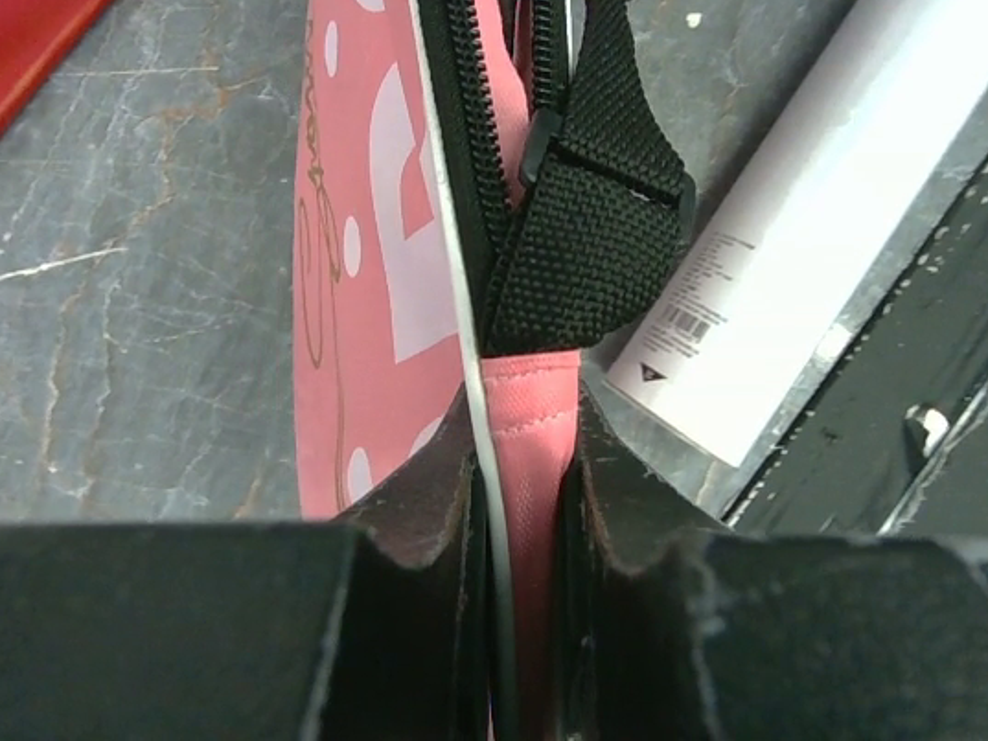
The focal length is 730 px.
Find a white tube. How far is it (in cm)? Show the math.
Location: (801, 227)
Edges: (804, 83), (931, 168)
Size in the image = √((931 − 804)² + (168 − 83)²) = 153 px
Physical size ≈ 6.1 cm
Depth = focal length × physical size ÷ size in the image = 730 × 6.1 ÷ 153 = 29.1 cm
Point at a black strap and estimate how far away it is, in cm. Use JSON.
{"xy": [597, 243], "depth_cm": 10.4}
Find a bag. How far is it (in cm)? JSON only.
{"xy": [495, 193], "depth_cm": 10.3}
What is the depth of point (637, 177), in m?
0.108
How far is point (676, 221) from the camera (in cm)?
11.1
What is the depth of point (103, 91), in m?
0.313
